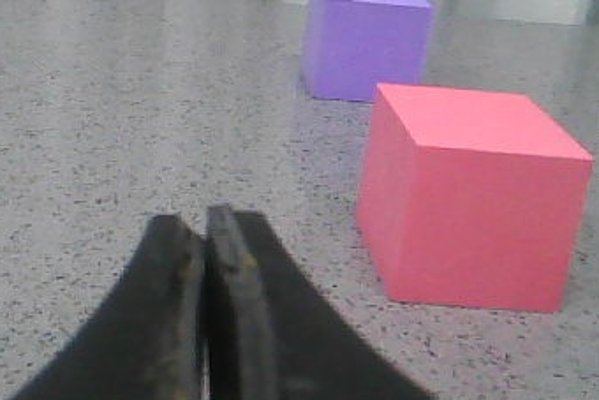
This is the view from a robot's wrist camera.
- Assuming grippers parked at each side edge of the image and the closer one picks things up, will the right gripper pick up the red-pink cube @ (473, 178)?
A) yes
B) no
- A) yes
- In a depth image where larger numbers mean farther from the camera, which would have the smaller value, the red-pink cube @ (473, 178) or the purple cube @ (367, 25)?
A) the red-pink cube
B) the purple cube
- A) the red-pink cube
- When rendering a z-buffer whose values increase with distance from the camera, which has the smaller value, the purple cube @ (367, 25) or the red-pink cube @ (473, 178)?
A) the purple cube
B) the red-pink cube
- B) the red-pink cube
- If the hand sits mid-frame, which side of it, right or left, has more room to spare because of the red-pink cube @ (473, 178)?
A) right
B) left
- B) left
